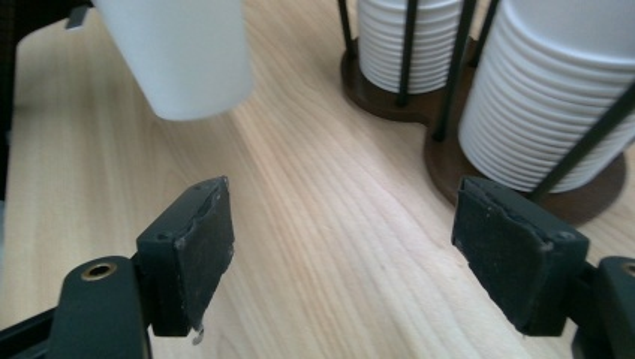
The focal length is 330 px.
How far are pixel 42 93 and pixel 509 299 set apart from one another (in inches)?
16.54

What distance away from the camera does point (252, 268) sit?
19.1 cm

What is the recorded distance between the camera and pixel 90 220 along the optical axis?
229mm

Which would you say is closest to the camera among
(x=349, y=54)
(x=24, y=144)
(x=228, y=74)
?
(x=228, y=74)

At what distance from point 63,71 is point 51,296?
25.4 centimetres

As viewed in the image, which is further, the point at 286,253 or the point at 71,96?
the point at 71,96

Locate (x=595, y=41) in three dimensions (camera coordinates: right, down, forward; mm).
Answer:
(92, -46, 107)

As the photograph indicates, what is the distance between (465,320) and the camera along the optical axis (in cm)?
15.9

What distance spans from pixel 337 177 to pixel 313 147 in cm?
3.1

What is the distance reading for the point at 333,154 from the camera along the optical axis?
22.6 centimetres

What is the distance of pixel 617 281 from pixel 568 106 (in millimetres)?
96

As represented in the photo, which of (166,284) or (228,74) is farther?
(228,74)

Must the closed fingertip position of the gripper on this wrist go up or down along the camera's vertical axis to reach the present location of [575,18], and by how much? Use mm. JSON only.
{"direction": "up", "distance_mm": 60}

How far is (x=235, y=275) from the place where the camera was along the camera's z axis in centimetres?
19.0

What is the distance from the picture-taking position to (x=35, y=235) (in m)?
0.230

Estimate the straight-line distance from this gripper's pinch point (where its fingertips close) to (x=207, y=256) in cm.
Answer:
5.1

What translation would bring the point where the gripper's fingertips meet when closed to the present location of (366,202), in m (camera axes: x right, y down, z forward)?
(0.022, 0.008, 0.090)

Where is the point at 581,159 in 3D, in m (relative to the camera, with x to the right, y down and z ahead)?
(0.100, -0.007, 0.122)

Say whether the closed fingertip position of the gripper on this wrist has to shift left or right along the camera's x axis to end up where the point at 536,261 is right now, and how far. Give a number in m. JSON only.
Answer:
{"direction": "right", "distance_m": 0.036}

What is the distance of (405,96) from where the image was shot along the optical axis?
218 millimetres

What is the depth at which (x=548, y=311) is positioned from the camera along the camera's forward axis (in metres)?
0.068

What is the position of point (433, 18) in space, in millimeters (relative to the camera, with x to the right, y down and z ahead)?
(66, -91, 183)

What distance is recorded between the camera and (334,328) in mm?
167

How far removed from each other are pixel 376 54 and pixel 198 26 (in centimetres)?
12.4

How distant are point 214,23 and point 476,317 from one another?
0.182 m

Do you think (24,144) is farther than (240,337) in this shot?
Yes

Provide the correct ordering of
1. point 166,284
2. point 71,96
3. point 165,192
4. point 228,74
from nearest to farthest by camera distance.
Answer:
point 166,284 → point 228,74 → point 165,192 → point 71,96
